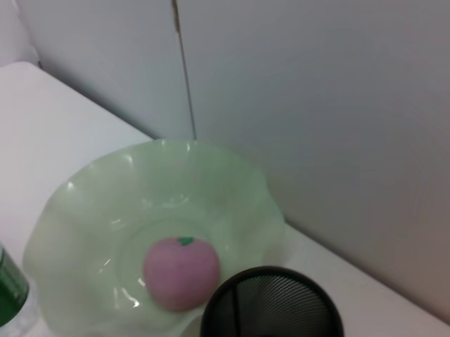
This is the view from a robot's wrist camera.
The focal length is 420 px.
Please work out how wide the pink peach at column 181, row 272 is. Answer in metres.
0.064 m
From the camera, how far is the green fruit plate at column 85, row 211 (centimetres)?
40.9 cm
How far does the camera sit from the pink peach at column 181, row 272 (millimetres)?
338 mm
